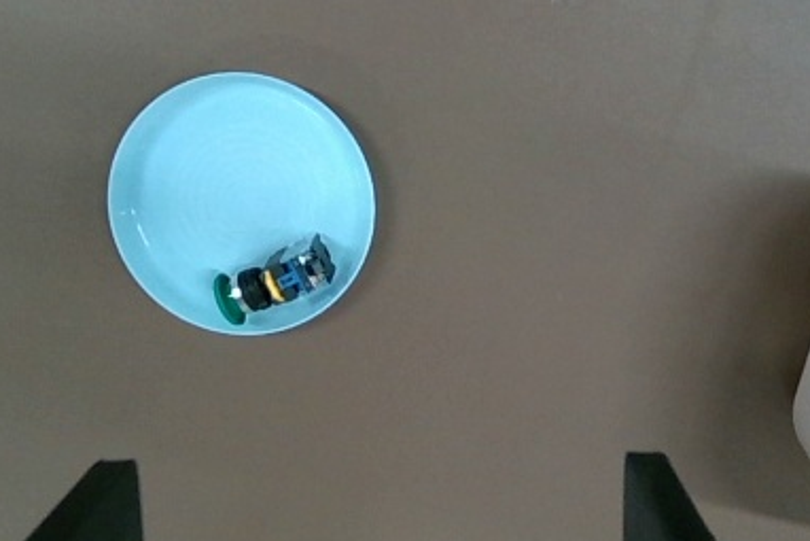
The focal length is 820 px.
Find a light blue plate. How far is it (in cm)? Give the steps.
Pixel: (236, 168)
Opposite edges: (109, 203), (374, 203)
Span in the image = 374 − 109 = 265 px
True span ≈ 18.6 cm
Depth = focal length × true span / span in the image = 820 × 18.6 / 265 = 57.6 cm
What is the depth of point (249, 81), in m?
0.562
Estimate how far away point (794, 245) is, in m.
0.580
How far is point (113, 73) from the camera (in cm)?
57.1
